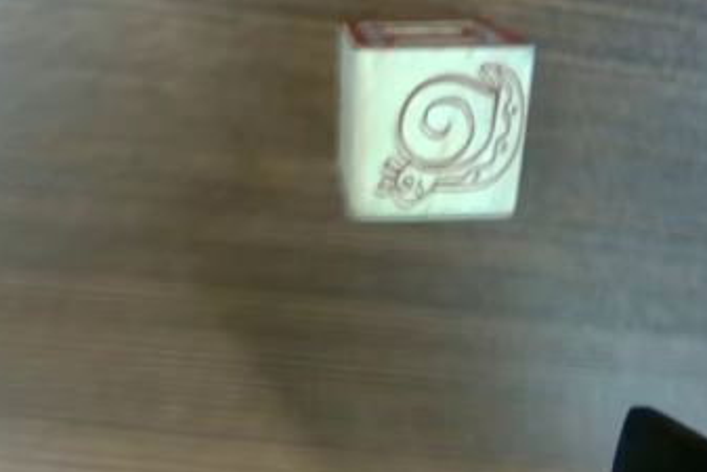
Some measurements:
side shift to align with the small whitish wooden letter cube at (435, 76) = right by 0.024 metres
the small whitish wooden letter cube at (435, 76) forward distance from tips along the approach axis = 0.038 metres
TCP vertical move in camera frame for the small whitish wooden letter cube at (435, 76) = up
